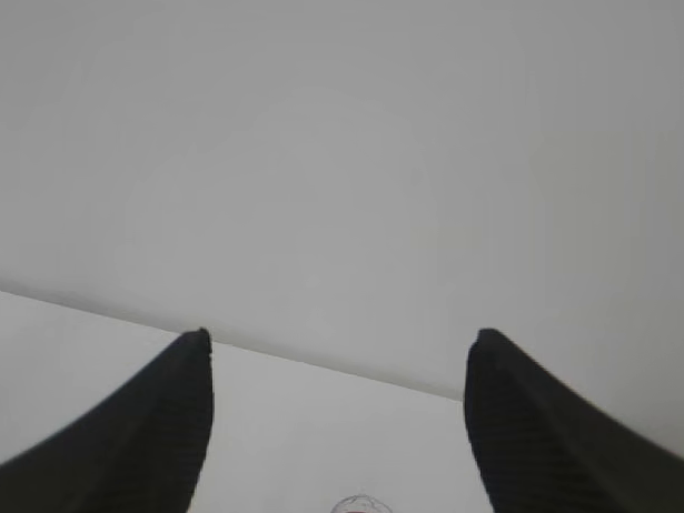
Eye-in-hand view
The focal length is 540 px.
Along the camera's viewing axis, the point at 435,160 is forty-six centimetres out.
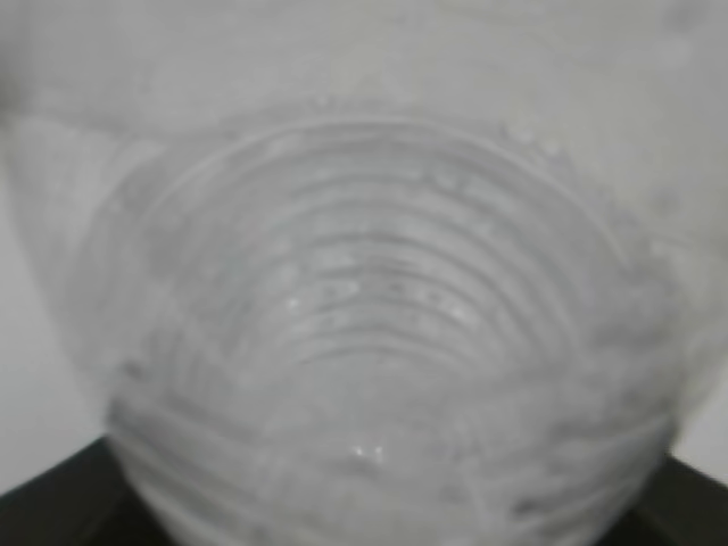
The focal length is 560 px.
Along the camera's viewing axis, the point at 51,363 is thirty centimetres out.
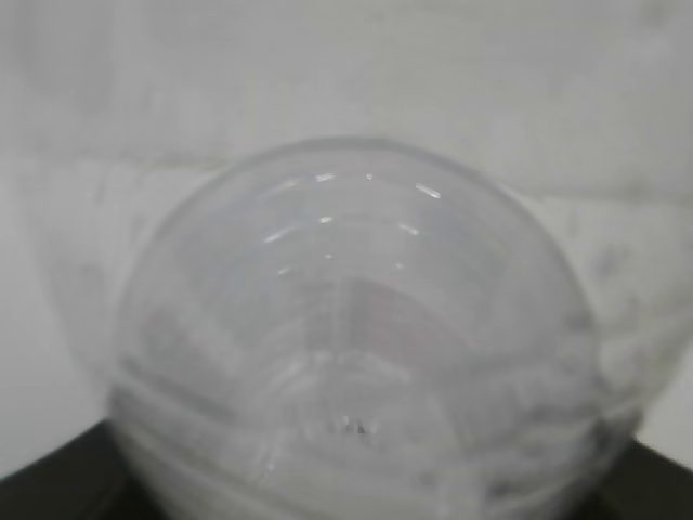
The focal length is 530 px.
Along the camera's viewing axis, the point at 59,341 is thirty centimetres out.
